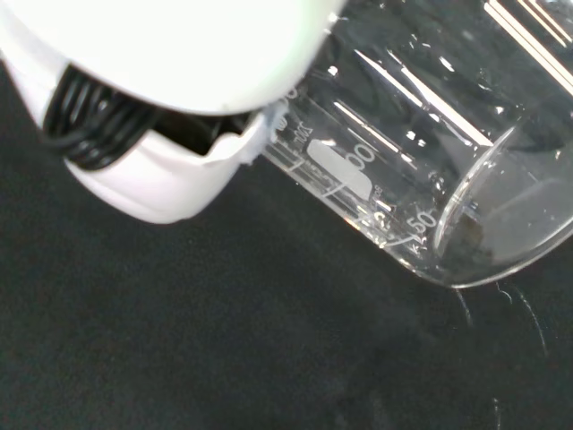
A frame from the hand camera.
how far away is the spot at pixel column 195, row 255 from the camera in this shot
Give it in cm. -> ~25 centimeters
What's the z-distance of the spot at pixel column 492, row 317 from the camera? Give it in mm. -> ~264 millimeters
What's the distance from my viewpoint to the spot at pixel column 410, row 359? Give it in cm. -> ~26 centimeters
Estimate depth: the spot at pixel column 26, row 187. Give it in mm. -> ~241 millimeters
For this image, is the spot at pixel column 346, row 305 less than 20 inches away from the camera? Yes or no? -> yes
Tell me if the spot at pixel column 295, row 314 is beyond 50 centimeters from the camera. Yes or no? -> no
